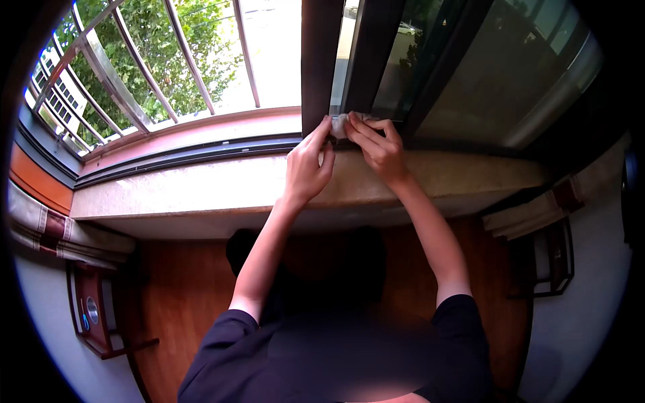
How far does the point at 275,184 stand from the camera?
0.430 metres

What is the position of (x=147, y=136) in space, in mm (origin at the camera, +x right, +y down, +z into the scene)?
(-593, -206, 483)

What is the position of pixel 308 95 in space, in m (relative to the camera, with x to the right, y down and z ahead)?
(-0.028, -0.193, 0.355)

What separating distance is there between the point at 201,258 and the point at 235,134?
0.760m

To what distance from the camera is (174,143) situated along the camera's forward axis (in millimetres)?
476

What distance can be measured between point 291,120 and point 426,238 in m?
0.433

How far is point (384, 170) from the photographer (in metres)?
0.377

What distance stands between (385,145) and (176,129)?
600mm

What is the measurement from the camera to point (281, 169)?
1.460 ft

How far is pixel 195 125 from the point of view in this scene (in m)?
0.504

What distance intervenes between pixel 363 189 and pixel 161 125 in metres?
0.635

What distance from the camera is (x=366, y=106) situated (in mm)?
361

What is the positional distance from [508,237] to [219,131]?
155.2 centimetres

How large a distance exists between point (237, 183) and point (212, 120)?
0.255 metres

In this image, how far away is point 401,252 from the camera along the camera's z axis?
0.939m

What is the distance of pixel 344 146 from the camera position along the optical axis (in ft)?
1.554

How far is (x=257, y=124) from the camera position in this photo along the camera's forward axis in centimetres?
50.6

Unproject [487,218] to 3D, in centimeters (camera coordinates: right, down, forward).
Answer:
(89.8, 11.6, 85.5)
